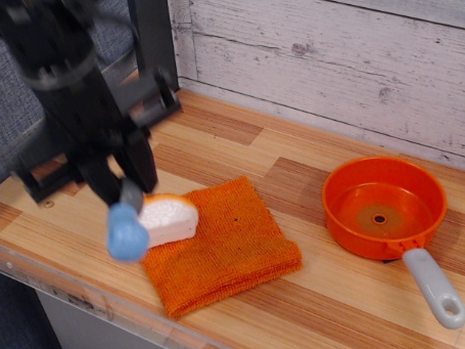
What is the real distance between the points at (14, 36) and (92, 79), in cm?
4.3
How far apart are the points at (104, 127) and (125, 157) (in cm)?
4.2
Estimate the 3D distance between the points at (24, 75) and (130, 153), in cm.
7.5
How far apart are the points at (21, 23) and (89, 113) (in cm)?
6.0
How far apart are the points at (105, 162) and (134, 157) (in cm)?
1.7
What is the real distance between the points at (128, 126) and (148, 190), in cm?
4.8
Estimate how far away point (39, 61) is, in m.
0.30
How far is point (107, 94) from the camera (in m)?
0.33
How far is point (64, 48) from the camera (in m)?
0.29
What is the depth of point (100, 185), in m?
0.36
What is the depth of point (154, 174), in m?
0.39
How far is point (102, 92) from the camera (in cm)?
33.0
